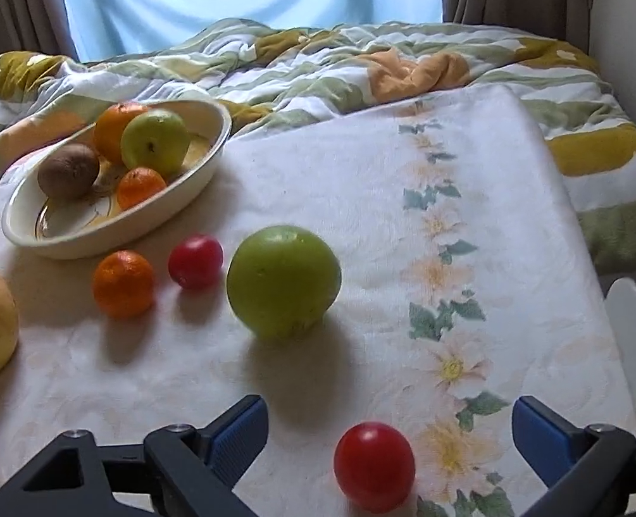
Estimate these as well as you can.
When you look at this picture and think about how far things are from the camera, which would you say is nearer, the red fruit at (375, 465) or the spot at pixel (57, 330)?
red fruit at (375, 465)
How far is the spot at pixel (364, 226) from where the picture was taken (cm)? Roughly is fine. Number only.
28
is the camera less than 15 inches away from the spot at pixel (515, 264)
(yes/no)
Yes
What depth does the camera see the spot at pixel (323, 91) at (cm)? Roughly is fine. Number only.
76
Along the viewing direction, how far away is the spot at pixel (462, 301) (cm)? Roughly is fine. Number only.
22
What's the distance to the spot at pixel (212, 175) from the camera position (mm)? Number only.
349
